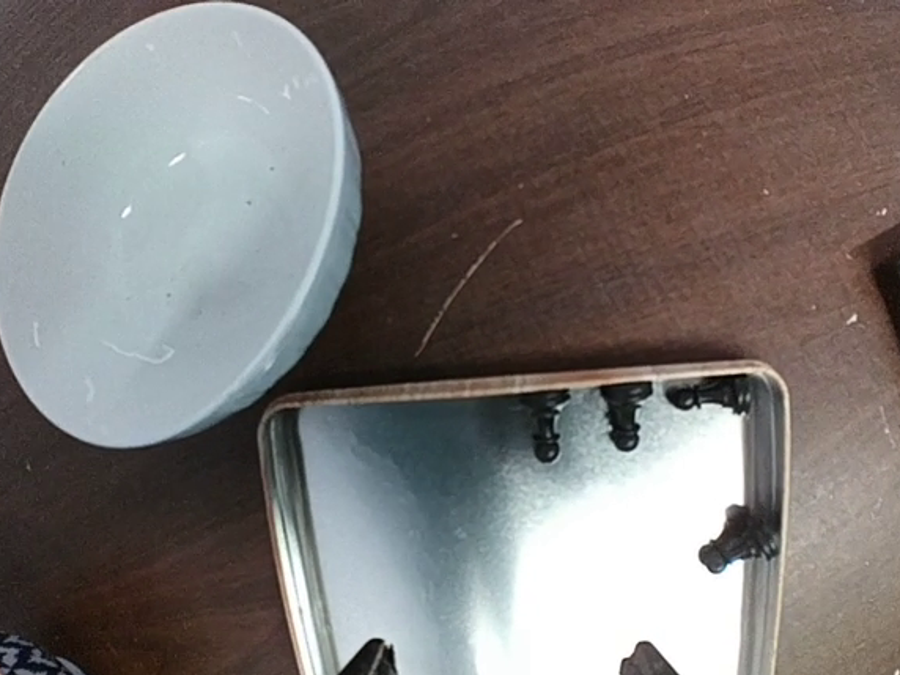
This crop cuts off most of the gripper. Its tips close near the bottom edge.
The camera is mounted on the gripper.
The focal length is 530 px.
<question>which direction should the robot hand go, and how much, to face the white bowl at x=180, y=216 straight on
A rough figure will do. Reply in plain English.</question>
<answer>Shift it 4 inches left and 3 inches up.</answer>
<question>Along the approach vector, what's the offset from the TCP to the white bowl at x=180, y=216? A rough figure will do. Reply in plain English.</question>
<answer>4 inches.</answer>
